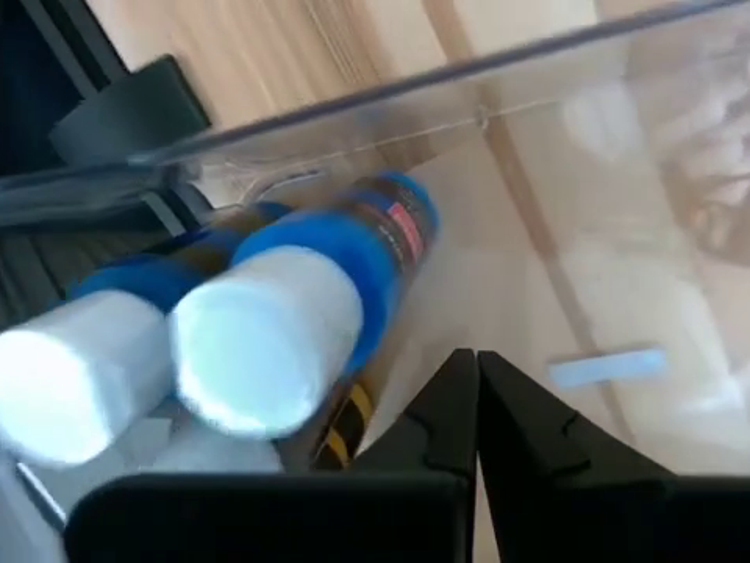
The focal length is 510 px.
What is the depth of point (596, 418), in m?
0.188
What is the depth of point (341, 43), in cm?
15.7
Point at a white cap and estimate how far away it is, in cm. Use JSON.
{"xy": [266, 326], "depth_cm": 7.6}
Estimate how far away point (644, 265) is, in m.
0.166
